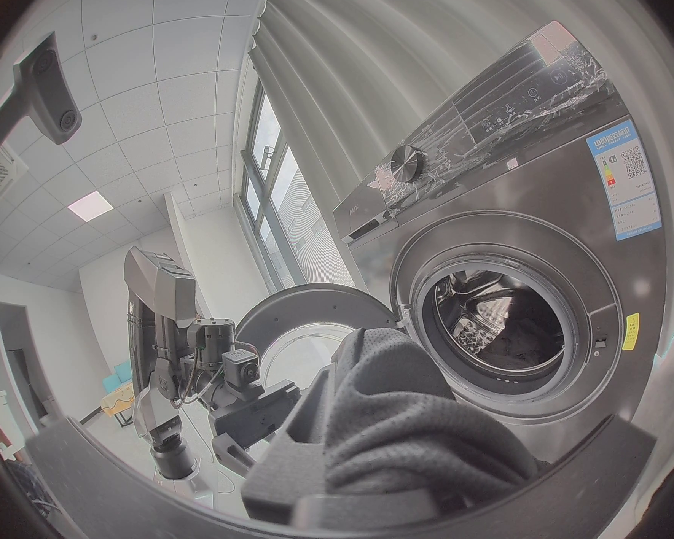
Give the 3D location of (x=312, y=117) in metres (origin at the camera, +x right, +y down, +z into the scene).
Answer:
(-0.146, -0.889, 0.968)

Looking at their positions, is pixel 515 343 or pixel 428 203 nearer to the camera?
pixel 428 203

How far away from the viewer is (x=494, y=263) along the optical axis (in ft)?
0.776

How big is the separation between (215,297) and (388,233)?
12.189 ft

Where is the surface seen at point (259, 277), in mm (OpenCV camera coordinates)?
(-1493, 159, 3688)

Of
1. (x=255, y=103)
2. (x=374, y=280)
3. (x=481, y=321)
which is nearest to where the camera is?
(x=374, y=280)

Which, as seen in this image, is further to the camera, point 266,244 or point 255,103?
point 266,244

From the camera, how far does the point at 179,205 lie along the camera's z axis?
2908mm

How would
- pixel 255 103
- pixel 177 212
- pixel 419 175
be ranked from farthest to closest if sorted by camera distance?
pixel 177 212 → pixel 255 103 → pixel 419 175

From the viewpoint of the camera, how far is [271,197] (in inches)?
105.93

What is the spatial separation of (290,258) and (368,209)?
2.534 m

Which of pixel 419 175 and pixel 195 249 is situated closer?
pixel 419 175

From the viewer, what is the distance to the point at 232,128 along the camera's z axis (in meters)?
2.101

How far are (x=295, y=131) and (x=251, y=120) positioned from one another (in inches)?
65.60

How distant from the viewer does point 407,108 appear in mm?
595

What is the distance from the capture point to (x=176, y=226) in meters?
2.599

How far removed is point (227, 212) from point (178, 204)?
98.1 cm

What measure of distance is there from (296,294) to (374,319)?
0.604 ft

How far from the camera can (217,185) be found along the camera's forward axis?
3048 mm

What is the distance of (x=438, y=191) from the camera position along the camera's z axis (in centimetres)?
25.8

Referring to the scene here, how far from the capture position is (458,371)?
390 millimetres

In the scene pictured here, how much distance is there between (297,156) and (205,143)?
196.9cm

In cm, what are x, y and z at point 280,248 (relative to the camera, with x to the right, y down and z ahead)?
(-82.6, -30.6, 283.4)
